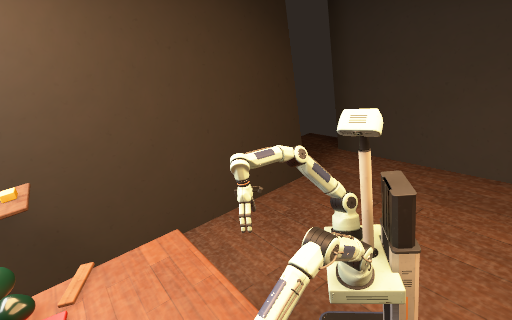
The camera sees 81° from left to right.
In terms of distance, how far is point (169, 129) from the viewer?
3.391 meters

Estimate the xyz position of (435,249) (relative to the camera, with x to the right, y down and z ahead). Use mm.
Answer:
(1647, 821, 2769)

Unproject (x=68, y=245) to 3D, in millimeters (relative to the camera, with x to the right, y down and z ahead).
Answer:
(-1879, 857, 3023)

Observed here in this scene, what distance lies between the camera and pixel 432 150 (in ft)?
13.895

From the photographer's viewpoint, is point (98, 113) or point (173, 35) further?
point (173, 35)

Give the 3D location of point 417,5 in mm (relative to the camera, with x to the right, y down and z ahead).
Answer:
(2032, -1944, 3795)

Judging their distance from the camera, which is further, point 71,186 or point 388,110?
point 388,110

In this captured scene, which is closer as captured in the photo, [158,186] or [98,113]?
[98,113]

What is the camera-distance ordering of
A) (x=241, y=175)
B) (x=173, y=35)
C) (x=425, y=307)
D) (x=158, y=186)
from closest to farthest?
(x=241, y=175) → (x=425, y=307) → (x=173, y=35) → (x=158, y=186)

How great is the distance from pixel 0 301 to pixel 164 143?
2.125 meters

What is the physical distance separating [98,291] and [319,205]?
8.898 ft

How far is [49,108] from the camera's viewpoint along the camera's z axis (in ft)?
8.931

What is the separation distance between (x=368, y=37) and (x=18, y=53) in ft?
13.905

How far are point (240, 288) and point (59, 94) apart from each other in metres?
2.404

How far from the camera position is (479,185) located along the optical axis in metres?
3.672

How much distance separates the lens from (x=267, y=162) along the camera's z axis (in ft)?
4.674

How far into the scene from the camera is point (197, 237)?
11.828 feet

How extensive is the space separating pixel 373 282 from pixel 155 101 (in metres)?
2.751

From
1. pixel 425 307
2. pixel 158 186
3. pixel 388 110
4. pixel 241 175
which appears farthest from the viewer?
pixel 388 110

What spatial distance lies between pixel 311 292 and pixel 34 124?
282.6cm

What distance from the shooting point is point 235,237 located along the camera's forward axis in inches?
136.83

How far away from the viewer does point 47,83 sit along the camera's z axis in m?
2.680

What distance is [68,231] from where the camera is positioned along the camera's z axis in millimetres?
2999
